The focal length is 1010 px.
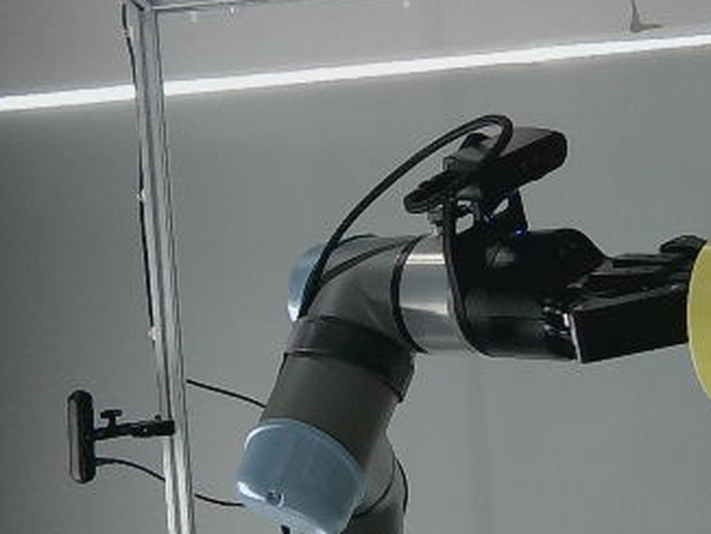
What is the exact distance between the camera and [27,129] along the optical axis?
2.520m

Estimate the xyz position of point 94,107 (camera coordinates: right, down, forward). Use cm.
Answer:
(-62.2, -38.1, 249.3)

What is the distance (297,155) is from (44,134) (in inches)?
24.20

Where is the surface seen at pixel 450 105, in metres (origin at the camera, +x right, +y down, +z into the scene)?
(0.225, -0.382, 2.390)

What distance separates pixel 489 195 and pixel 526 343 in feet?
0.296

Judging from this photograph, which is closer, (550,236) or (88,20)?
(550,236)

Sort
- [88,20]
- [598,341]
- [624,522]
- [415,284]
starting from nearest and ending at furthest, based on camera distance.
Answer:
[598,341], [415,284], [624,522], [88,20]

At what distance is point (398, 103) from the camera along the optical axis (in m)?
2.409

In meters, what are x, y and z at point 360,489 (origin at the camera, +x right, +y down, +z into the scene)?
(0.003, 0.137, 0.617)

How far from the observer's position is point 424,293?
610 millimetres

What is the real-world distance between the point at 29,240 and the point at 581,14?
142.4 centimetres

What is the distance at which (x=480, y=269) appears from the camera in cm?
58.6

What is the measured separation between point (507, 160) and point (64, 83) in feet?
6.951

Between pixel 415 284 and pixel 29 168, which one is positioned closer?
pixel 415 284

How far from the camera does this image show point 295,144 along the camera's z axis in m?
2.446

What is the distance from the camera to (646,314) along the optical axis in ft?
1.681

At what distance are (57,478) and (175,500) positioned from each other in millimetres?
1260

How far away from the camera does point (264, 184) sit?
2456 millimetres

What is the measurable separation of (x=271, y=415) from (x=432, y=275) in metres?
0.131

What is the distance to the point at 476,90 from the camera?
238.2cm

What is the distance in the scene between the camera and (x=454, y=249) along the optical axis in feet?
1.948

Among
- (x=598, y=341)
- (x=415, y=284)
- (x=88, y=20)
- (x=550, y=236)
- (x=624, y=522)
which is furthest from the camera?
(x=88, y=20)

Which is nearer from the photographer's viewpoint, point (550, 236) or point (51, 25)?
point (550, 236)
